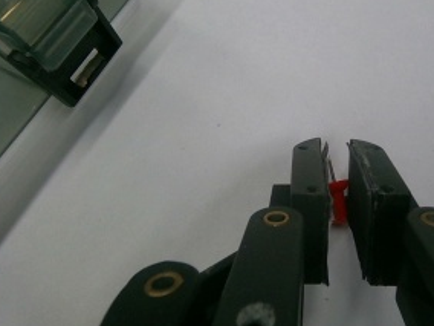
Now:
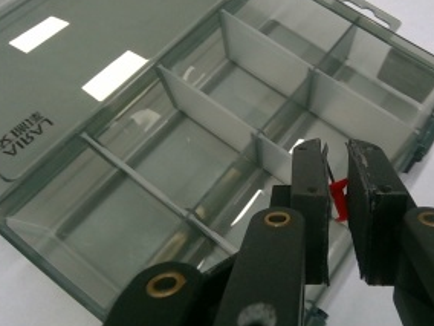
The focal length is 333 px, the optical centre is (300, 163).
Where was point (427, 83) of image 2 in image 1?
out of view
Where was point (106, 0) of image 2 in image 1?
out of view
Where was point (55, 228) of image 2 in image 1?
out of view
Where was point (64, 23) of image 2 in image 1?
out of view
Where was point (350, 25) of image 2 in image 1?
out of view
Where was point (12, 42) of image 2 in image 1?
out of view
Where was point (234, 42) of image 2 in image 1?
out of view
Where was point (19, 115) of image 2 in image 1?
out of view
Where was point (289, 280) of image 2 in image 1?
on the gripper
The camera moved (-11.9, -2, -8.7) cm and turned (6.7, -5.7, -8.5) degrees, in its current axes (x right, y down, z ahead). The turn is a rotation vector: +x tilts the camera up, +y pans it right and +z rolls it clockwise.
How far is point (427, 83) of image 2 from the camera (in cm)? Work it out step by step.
In image 1: out of view, so can't triangulate
Depth ≈ 20.1 cm
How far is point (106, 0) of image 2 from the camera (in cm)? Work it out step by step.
In image 1: out of view, so can't triangulate
Depth ≈ 23.0 cm
